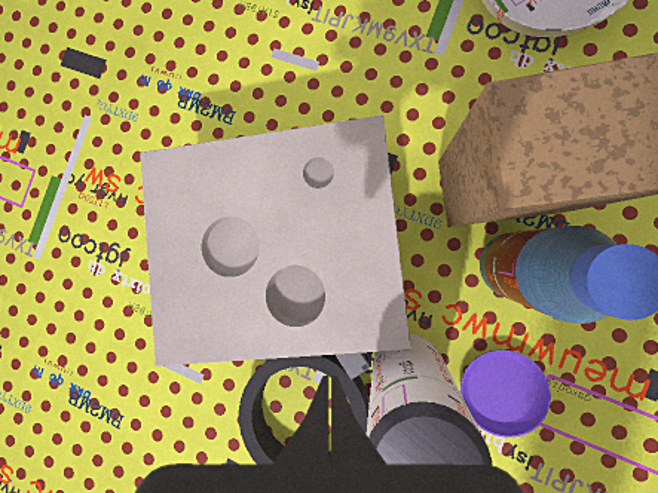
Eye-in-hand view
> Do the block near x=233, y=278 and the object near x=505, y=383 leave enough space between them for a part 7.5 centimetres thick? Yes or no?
no
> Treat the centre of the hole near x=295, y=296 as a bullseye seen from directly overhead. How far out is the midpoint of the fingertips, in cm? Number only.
3.9
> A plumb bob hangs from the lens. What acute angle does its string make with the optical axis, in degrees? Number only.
9
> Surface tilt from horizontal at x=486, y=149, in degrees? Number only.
90
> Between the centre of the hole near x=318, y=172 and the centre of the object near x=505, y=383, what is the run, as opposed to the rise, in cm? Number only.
19.3
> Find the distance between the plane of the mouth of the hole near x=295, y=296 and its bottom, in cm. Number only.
1.5
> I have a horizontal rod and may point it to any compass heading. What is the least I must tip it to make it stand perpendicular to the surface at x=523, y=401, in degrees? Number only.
90
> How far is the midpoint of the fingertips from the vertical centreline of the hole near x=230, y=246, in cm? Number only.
9.0
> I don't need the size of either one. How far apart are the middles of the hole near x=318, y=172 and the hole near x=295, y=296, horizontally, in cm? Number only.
7.5
